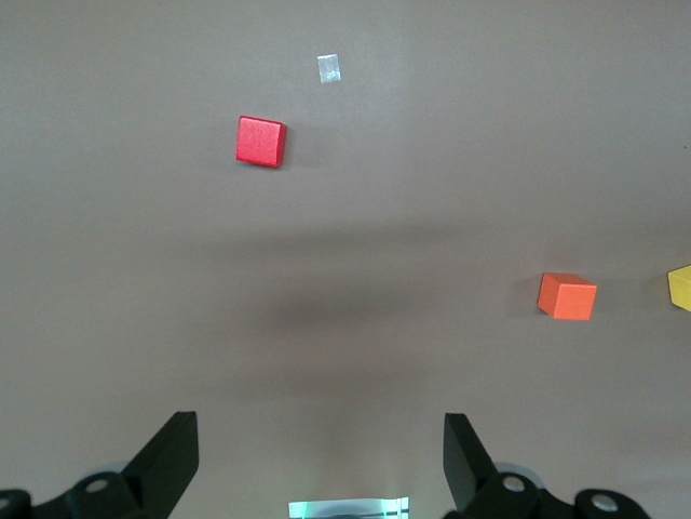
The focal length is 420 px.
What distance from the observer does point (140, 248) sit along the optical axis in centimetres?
54.9

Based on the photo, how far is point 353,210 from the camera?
546 millimetres

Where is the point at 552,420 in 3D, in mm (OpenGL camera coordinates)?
(316, -242, -646)

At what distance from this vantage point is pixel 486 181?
54.1cm

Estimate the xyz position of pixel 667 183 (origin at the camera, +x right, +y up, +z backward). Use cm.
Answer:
(42.3, 10.7, -55.0)

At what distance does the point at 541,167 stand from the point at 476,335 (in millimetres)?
246

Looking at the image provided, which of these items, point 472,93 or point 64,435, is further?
point 64,435

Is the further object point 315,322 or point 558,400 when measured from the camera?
point 558,400

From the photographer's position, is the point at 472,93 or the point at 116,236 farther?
the point at 116,236

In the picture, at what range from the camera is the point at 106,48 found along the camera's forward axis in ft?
1.586

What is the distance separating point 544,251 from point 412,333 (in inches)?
8.38

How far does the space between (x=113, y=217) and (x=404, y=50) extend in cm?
42.0

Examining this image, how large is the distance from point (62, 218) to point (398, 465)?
599 millimetres

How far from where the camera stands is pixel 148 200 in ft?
1.749

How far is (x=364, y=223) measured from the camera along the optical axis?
21.68 inches

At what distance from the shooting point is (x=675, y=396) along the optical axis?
0.642 metres

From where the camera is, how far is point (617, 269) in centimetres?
58.1
